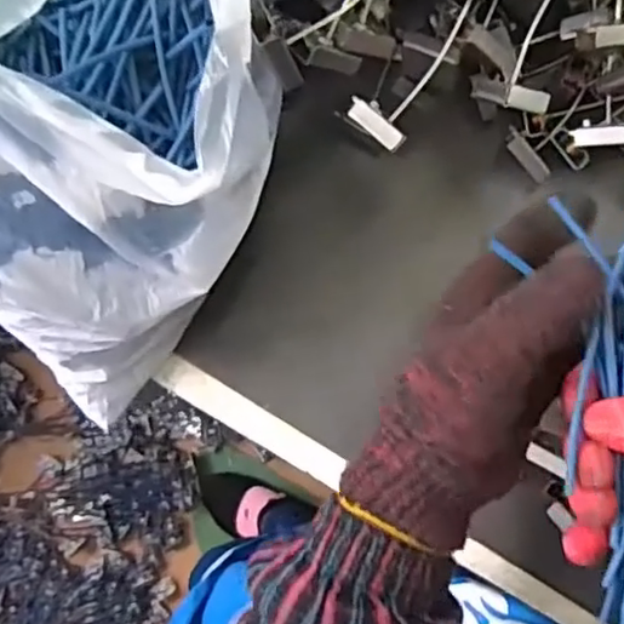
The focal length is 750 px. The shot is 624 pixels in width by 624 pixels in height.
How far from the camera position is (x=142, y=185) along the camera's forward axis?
265 millimetres

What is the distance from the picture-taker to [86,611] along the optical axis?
1.18 meters

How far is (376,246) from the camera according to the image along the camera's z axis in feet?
1.59

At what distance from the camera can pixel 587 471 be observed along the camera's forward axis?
0.30m

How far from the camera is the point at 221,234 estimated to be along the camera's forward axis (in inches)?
15.12

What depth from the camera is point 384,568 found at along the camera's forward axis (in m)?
0.30

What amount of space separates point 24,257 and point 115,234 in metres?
0.05

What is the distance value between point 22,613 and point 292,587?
1053 millimetres

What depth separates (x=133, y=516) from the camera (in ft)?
3.89

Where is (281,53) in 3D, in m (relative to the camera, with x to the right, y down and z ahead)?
(-0.013, -0.124, 0.358)

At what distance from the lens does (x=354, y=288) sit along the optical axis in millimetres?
486

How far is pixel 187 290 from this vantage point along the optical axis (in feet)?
1.24

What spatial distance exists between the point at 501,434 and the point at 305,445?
213 mm

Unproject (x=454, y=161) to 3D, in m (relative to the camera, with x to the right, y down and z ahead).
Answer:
(0.093, -0.097, 0.472)

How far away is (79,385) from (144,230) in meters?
0.18

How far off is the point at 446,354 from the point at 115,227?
147mm

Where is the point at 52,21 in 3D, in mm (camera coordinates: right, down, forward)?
(-130, -148, 391)
